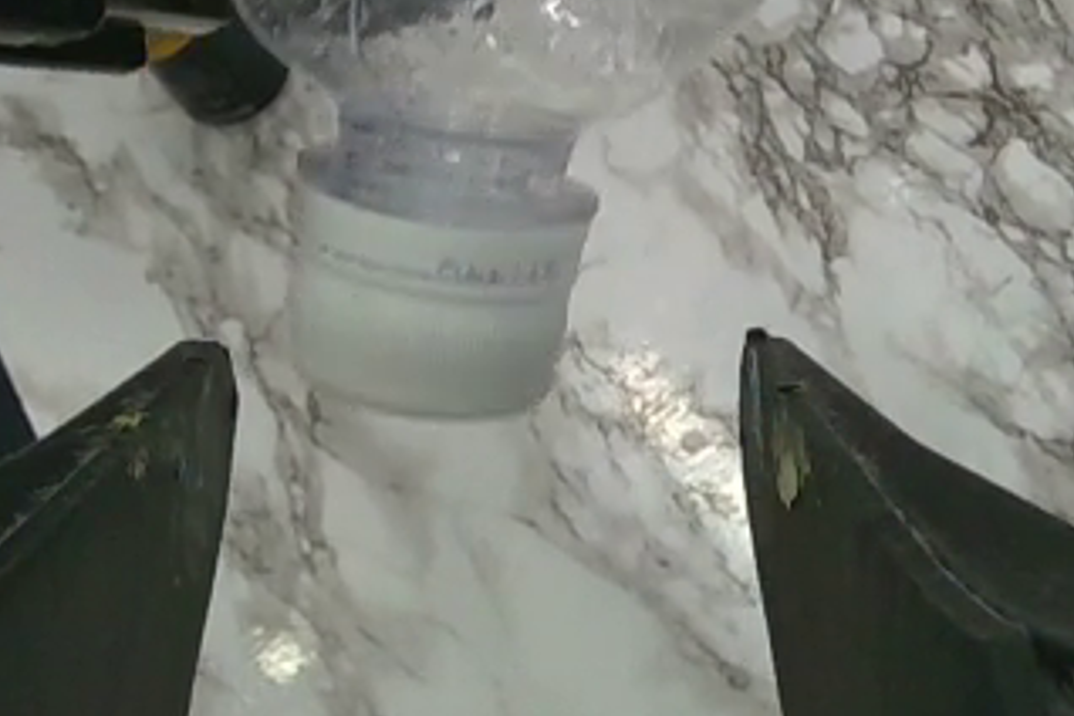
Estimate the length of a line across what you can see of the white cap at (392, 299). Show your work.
True size ~ 2.8 cm
Edge pixels: (291, 295), (564, 308)
Size in the image = sqrt((564 - 291)**2 + (308 - 295)**2) = 273 px
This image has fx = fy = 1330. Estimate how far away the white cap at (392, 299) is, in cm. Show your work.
Depth = focal length * true size / size in the image = 1330 * 2.8 / 273 = 13.6 cm
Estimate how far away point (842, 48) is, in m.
0.535
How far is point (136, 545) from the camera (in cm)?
11.0
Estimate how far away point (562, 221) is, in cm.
13.2
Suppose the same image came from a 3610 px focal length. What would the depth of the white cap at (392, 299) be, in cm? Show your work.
Depth = focal length * true size / size in the image = 3610 * 2.8 / 273 = 37.0 cm
